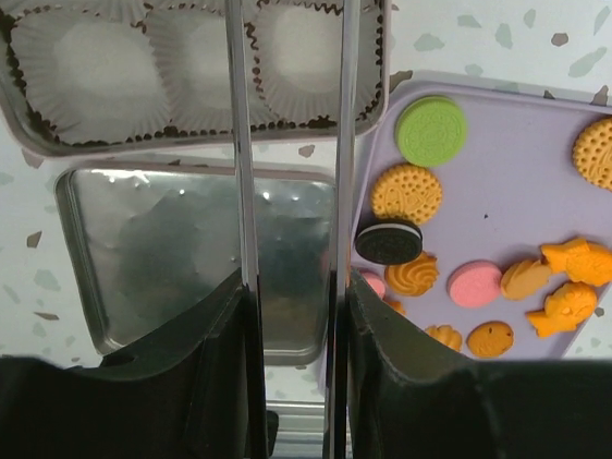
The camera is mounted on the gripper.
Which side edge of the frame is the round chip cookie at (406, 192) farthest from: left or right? left
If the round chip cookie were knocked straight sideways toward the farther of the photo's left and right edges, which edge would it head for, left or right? left
